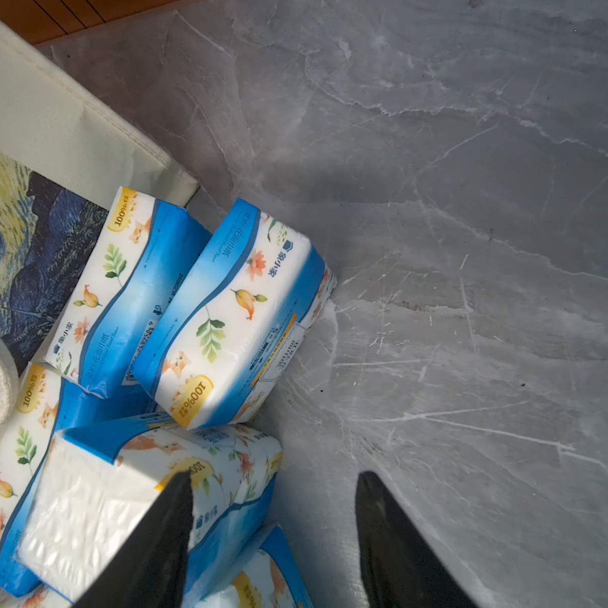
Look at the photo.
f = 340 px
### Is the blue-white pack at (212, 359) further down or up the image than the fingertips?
up

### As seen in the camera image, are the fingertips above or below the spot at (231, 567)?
above

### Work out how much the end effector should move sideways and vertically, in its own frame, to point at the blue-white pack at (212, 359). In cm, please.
3.9 left; 3.5 down

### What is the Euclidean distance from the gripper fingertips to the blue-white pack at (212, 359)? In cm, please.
11.7

